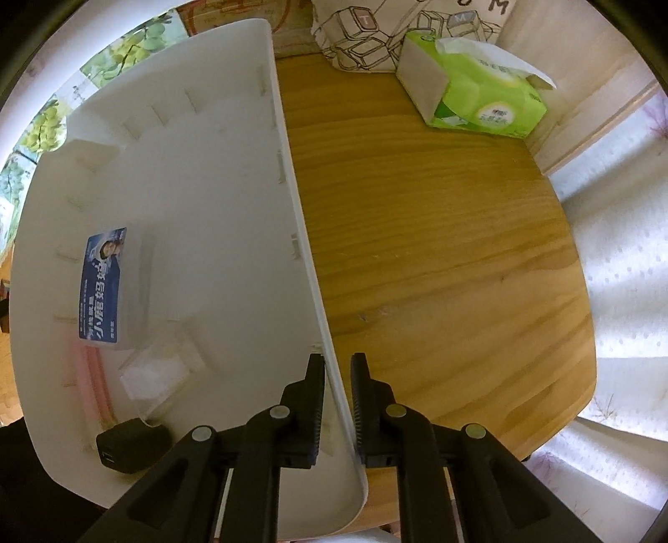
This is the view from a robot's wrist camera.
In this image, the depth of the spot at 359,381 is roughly 10cm.
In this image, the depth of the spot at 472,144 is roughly 19cm.
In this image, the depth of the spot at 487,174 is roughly 18cm.
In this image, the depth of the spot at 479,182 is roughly 18cm.
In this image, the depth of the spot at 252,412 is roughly 15cm.
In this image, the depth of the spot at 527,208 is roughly 18cm.
